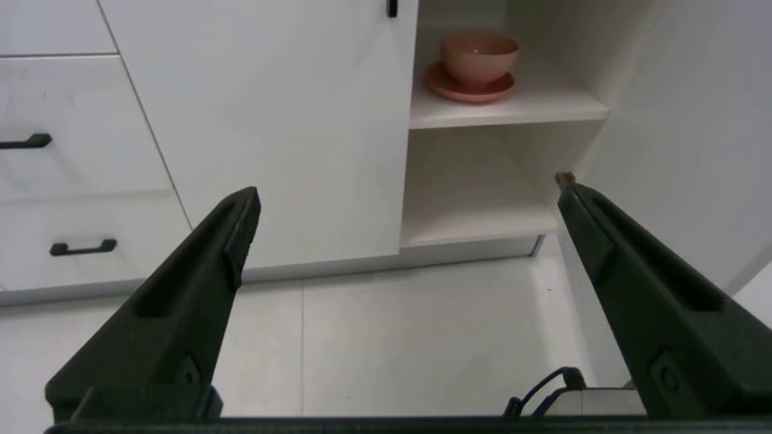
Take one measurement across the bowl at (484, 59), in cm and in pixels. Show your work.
Physical size: about 12.4 cm
Opposite edges: (443, 59), (514, 59)
Apparent size = 514 - 443 = 71 px
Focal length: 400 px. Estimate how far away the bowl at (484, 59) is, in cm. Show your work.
Depth = focal length * physical size / apparent size = 400 * 12.4 / 71 = 69.9 cm
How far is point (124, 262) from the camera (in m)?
0.73
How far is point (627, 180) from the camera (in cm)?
69.0
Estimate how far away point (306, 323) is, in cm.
81.3
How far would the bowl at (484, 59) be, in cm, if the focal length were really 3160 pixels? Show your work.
Depth = focal length * physical size / apparent size = 3160 * 12.4 / 71 = 551.9 cm
